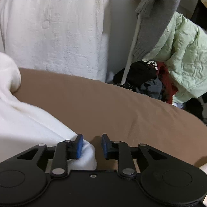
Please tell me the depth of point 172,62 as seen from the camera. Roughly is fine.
21 in.
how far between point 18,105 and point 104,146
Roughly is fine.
5 in.
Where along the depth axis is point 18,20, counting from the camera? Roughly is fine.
15 in.
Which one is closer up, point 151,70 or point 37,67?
Point 37,67.
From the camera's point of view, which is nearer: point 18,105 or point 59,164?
Point 59,164.
